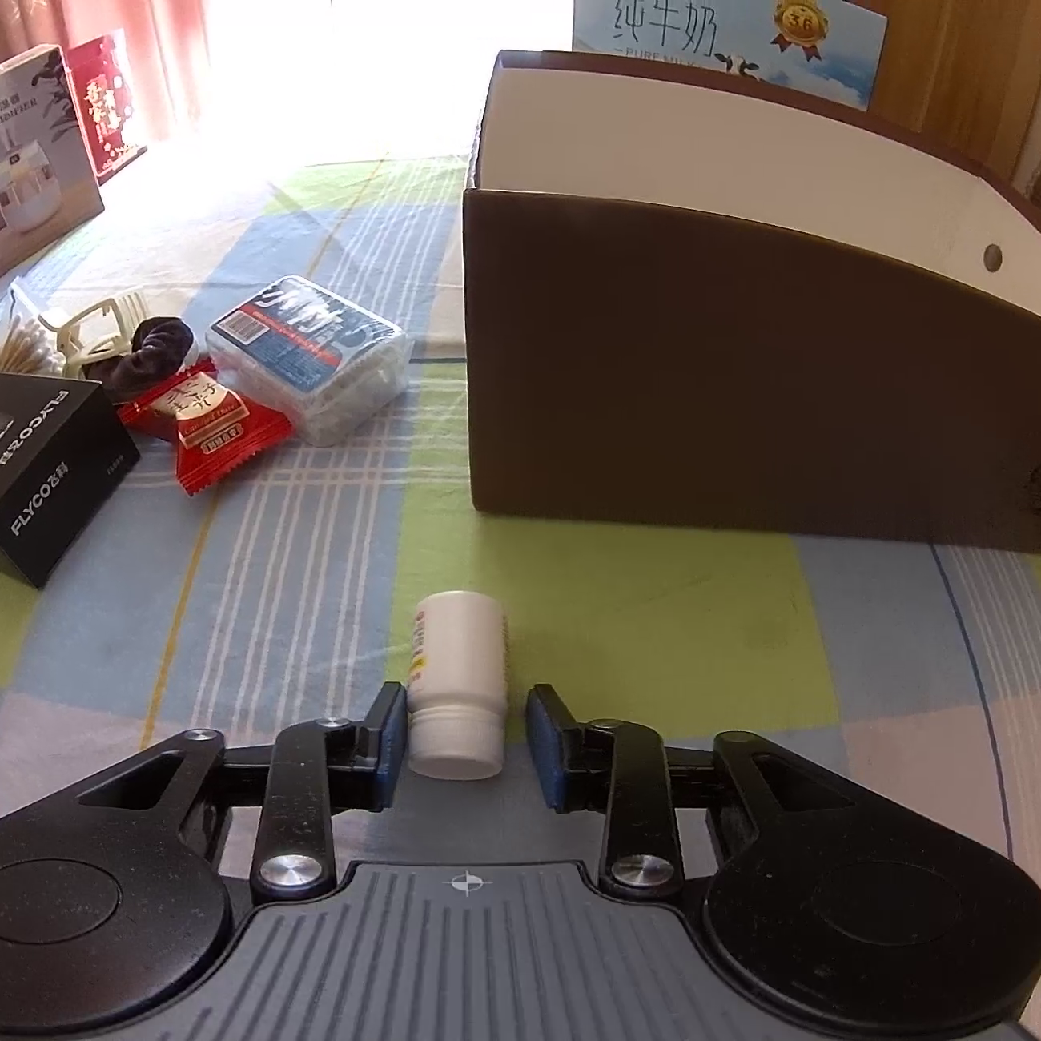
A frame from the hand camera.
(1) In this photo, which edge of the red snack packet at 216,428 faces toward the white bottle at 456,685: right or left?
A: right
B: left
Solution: A
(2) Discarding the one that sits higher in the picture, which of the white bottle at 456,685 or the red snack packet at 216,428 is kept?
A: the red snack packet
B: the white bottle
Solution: B
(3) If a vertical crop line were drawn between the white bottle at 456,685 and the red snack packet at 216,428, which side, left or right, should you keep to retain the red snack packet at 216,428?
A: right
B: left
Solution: B
